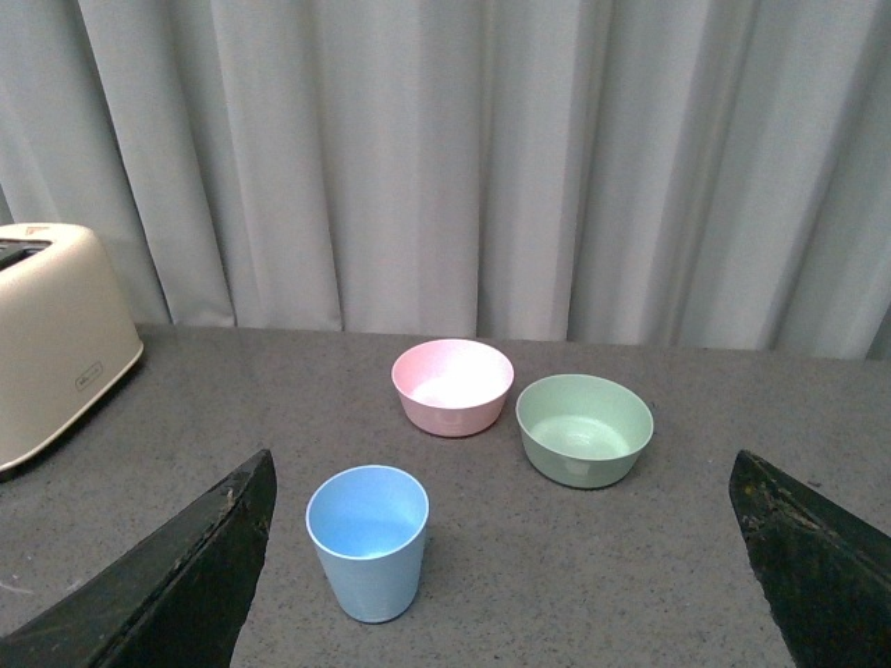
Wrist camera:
Input: Relative to the gripper, how far over to the left or right is the cup at column 366, row 515?
Output: left by 66 mm
Input: Can you tell how far the cup at column 366, row 515 is from the camera?
Output: around 400 mm
Input: in gripper frame, up/down to the cup at column 366, row 515?
Output: down by 240 mm
